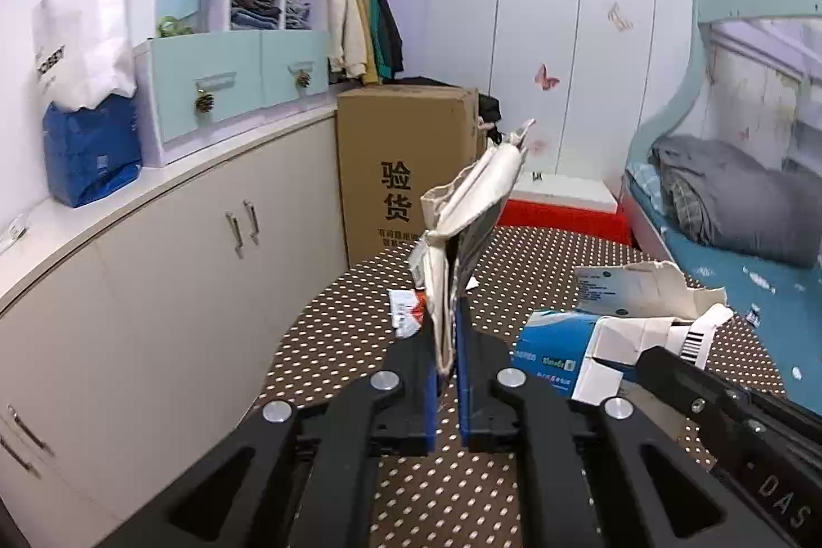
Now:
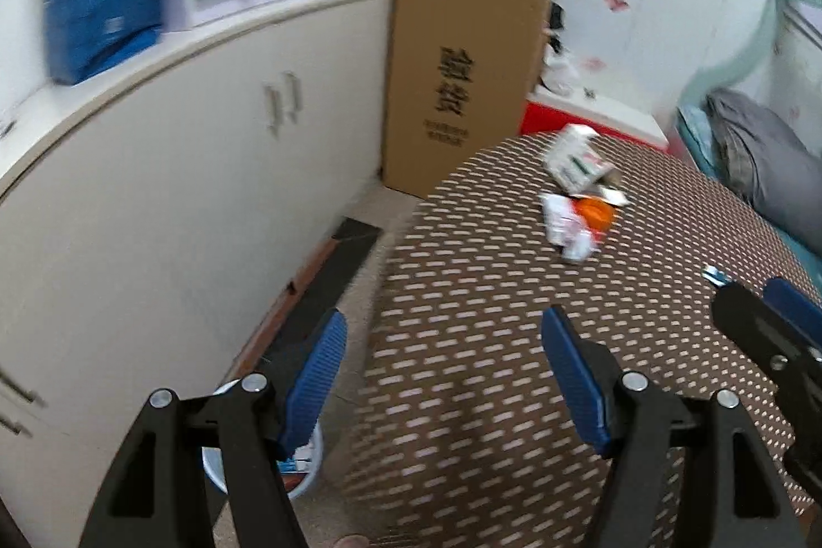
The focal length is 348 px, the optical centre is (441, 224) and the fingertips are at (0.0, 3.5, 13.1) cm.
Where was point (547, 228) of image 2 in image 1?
[391, 316]
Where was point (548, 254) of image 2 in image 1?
[386, 334]
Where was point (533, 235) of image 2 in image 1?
[379, 322]
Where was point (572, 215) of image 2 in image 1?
[413, 303]
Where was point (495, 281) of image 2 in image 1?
[340, 354]
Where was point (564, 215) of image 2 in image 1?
[406, 304]
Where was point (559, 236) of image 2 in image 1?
[397, 321]
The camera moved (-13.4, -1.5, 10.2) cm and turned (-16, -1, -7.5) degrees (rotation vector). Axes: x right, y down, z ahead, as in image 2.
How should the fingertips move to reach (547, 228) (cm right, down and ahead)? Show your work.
In image 1: (391, 316)
Lens distortion: small
With the camera's turn undone = (391, 316) rotated by (16, 1, 7.5) degrees = (394, 210)
Shift in x = 394 - 547 = -153 px
Pixels from centre = 394 - 441 = -47 px
Depth = (focal length * move right - pixels from centre * move ahead) / shift = (348 * (-13.4) - (-47) * 10.2) / (-153) = (-4663.2 - (-479.4)) / (-153) = -4183.8 / (-153) = 27.3 cm
Right of the camera: about 8.5 cm
Down from the camera: about 0.4 cm
From the fingertips = (right, down, depth) - fingertips = (8.5, 0.4, 27.3) - (0.0, 3.5, 13.1) = (8.5, -3.1, 14.2) cm
Between the fingers? no
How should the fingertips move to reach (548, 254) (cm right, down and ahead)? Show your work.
In image 1: (386, 334)
Lens distortion: small
With the camera's turn undone = (386, 334) rotated by (16, 1, 7.5) degrees = (387, 226)
Shift in x = 387 - 548 = -161 px
Pixels from centre = 387 - 441 = -54 px
Depth = (focal length * move right - pixels from centre * move ahead) / shift = (348 * (-13.4) - (-54) * 10.2) / (-161) = (-4663.2 - (-550.8)) / (-161) = -4112.4 / (-161) = 25.5 cm
Right of the camera: about 8.1 cm
Down from the camera: about 2.3 cm
From the fingertips = (right, down, depth) - fingertips = (8.1, 2.3, 25.5) - (0.0, 3.5, 13.1) = (8.1, -1.2, 12.4) cm
Between the fingers? no
